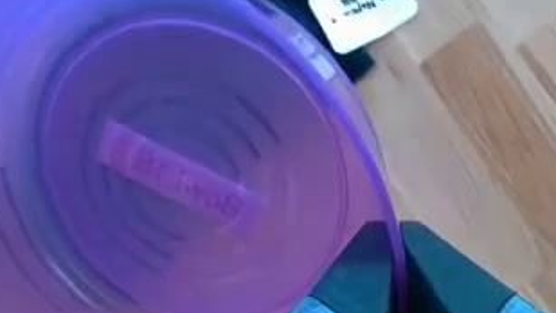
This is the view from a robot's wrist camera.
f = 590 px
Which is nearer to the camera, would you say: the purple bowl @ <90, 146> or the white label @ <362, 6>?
purple bowl

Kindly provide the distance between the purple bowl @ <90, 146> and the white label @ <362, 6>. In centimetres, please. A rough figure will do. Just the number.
20

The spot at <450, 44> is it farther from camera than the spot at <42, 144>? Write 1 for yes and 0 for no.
1

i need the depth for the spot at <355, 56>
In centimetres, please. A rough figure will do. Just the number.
30

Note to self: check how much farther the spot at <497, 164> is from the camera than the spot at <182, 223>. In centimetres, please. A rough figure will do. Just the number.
14

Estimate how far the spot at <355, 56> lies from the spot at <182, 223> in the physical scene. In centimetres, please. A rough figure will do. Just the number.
19

